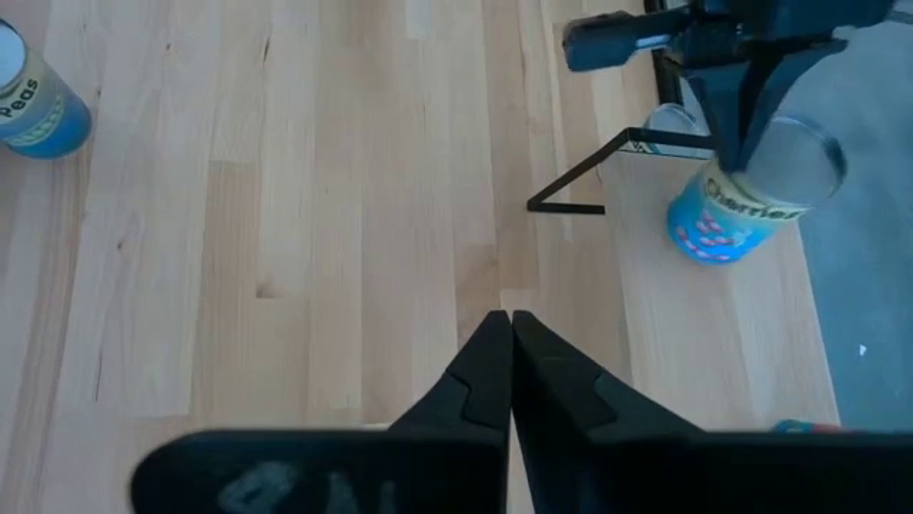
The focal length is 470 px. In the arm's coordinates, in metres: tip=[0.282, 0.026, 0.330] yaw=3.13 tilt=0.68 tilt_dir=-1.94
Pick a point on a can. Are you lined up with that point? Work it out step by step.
Can: pixel (733, 207)
Going straight down, the gripper lands at: (369, 370)
Gap right in the picture ≈ 0.215 m
Gap up in the picture ≈ 0.100 m
Picture right, in the arm's axes = (cos(yaw), sin(yaw)) = (cos(3.13), sin(3.13)) = (-1.000, 0.012)
Picture up, in the arm's axes = (-sin(yaw), cos(yaw)) = (-0.012, -1.000)
Move = gap right · picture right + gap up · picture up = 0.215 · (-1.000, 0.012) + 0.100 · (-0.012, -1.000) = (-0.216, -0.097) m
Goal = tip + move = (0.282, 0.026) + (-0.216, -0.097) = (0.066, -0.071) m
Distance to move = √((-0.216)² + (-0.097)²) = 0.237 m
Lined up (within 0.02 m)? 0.237 ≥ 0.02, so no
